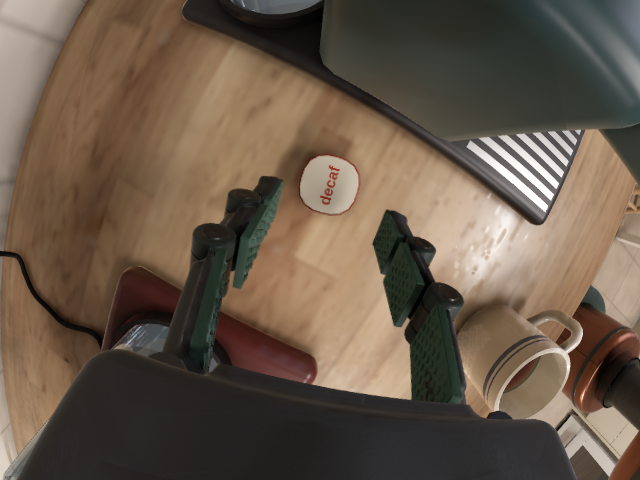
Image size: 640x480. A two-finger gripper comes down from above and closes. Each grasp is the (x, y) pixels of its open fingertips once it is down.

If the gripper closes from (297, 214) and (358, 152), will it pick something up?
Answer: Yes

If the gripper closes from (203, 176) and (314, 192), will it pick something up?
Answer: No

